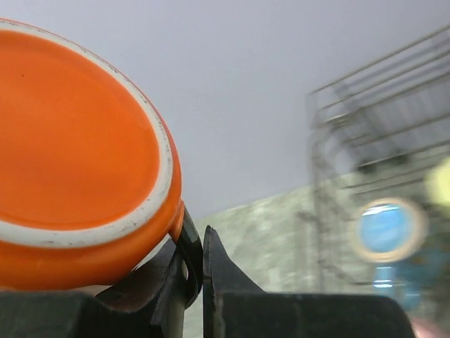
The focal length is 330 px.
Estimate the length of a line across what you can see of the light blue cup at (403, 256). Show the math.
True size ≈ 13.1 cm
Opposite edges: (368, 205), (424, 287)
Size in pixels = √((424 - 368)² + (287 - 205)²) = 99 px
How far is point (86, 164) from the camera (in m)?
0.094
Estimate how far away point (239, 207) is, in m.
0.788
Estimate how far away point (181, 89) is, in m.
0.503
